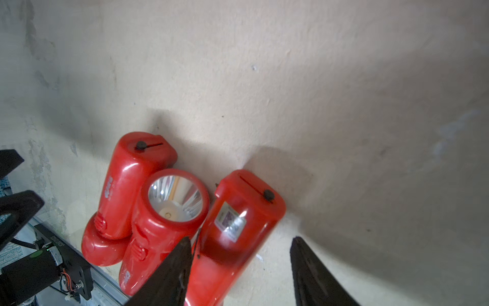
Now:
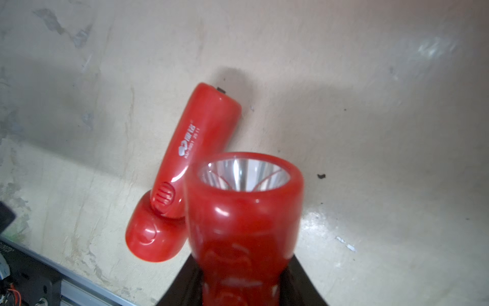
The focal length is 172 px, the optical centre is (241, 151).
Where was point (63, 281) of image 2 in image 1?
[91, 269]
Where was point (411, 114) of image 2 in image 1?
[284, 112]
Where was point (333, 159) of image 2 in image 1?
[225, 167]
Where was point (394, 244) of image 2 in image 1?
hidden
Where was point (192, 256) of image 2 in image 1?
on the gripper
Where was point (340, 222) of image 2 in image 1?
hidden
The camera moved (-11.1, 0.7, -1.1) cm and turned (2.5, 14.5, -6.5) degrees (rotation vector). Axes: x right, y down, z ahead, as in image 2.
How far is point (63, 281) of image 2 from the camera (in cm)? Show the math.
Match in image 1: (91, 269)
Lens distortion: small, but non-square pixels can throw off triangulation
Depth by eye: about 21.8 cm
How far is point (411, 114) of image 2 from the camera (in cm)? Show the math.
Match in image 1: (284, 112)
Lens distortion: small
Corrected for the turn = (284, 112) rotated by (-2.5, -14.5, 6.5) degrees = (243, 123)
Disparity in x = 243 - 411 = -168 px
Pixels from centre = 243 - 241 = 2 px
Depth = (focal length * move right - pixels from centre * move ahead) / disparity = (172 * (-11.1) - 2 * (-1.1)) / (-168) = (-1909.2 - (-2.2)) / (-168) = -1907 / (-168) = 11.4 cm
